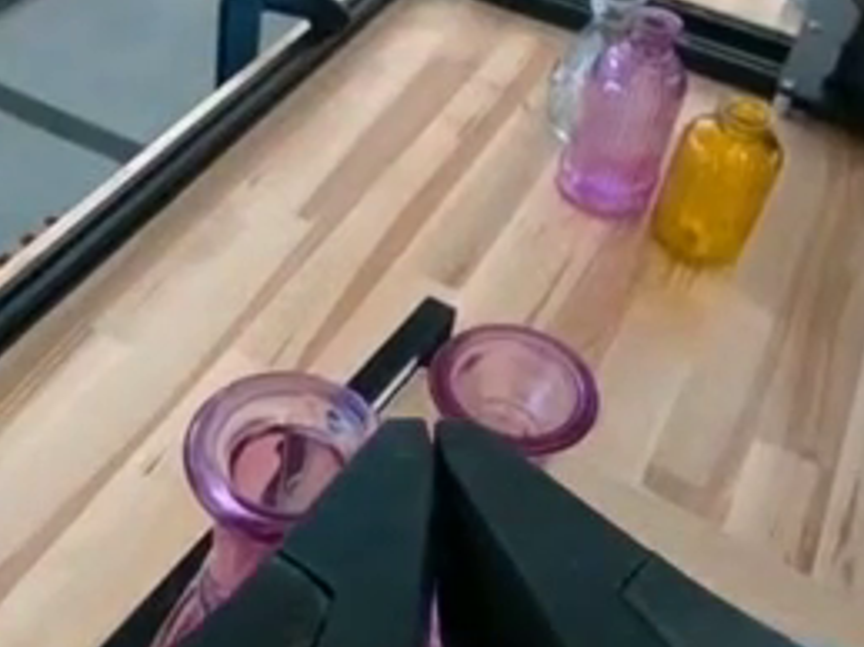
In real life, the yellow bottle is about ten centimetres long.
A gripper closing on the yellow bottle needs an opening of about six centimetres.
